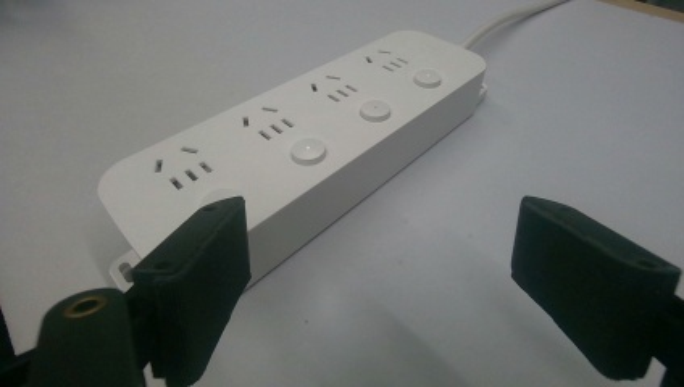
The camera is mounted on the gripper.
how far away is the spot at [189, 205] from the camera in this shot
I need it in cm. 12.8
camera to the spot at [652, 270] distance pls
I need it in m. 0.060
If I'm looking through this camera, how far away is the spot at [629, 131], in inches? 8.4
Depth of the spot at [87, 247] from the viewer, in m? 0.151
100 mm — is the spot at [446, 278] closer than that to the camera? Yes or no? No.
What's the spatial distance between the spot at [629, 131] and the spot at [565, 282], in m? 0.194
